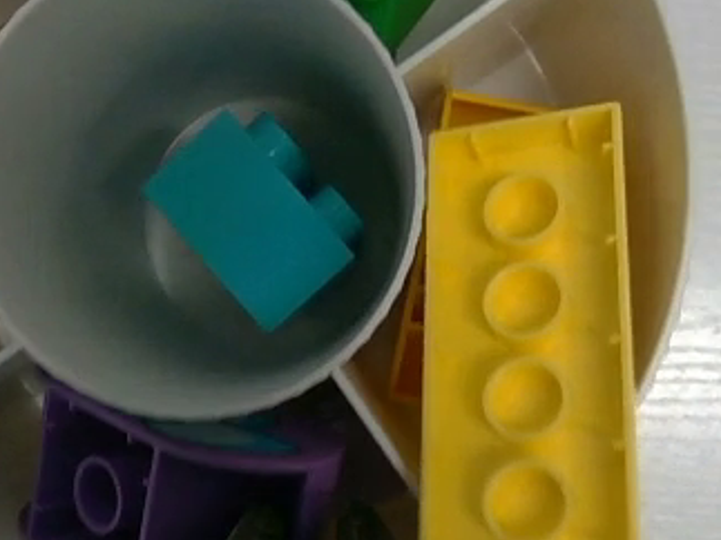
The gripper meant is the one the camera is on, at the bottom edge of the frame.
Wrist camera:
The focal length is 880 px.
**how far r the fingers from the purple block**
2.8 centimeters

